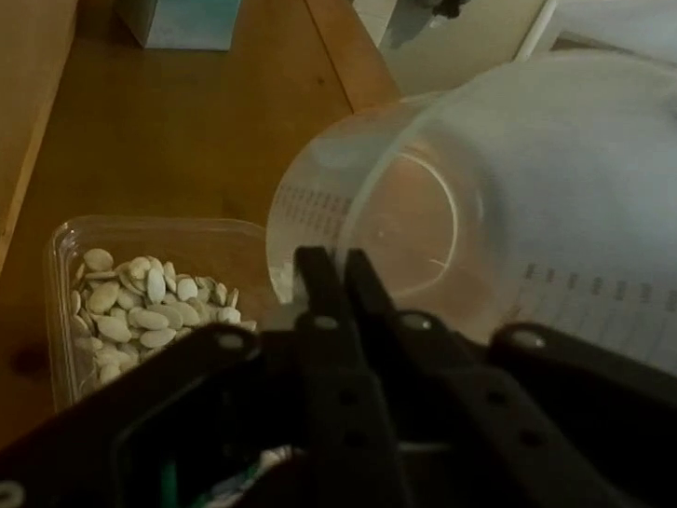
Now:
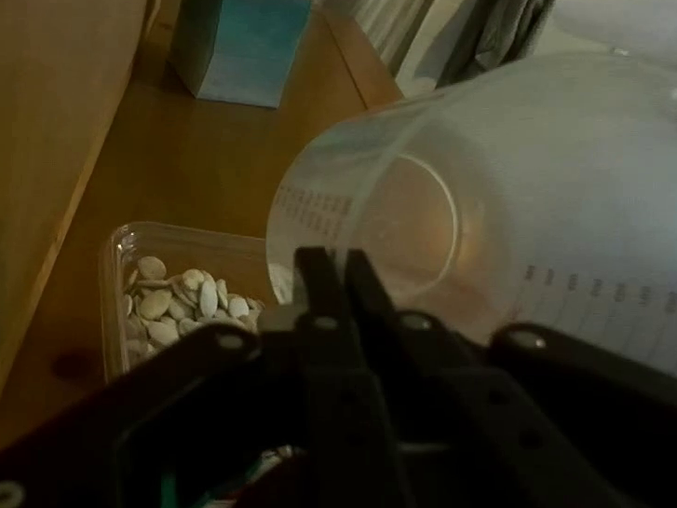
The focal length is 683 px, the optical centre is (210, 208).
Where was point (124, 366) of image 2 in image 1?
[70, 367]
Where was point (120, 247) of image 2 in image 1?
[63, 245]
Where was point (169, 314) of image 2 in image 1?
[118, 305]
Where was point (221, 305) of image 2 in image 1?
[169, 289]
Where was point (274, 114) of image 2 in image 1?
[226, 58]
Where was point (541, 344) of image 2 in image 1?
on the gripper
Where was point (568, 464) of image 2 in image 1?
on the gripper
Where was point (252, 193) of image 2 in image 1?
[205, 151]
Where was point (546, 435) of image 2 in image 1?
on the gripper
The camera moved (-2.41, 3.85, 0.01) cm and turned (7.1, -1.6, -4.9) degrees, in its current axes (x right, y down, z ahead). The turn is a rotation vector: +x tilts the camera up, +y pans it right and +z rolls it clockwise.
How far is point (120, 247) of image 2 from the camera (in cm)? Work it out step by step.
Same point in image 1: (63, 245)
Lens distortion: small
Corrected for the turn = (63, 245) rotated by (-7.1, 1.6, 4.9) degrees = (75, 318)
Shift in y = 318 - 247 = 71 px
Pixels from centre = 318 - 208 = 110 px
Depth = (focal length × move down - pixels from centre × move ahead) / shift = (683 × 3.85 - 110 × 0.01) / 71 = (2629.55 - 1.1) / 71 = 2628.45 / 71 = 37.0 cm
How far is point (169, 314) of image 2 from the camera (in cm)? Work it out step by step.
Same point in image 1: (118, 305)
Lens distortion: small
Corrected for the turn = (118, 305) rotated by (-7.1, 1.6, 4.9) degrees = (124, 385)
Shift in y = 385 - 314 = 71 px
Pixels from centre = 385 - 208 = 177 px
Depth = (focal length × move down - pixels from centre × move ahead) / shift = (683 × 3.85 - 177 × 0.01) / 71 = (2629.55 - 1.77) / 71 = 2627.78 / 71 = 37.0 cm
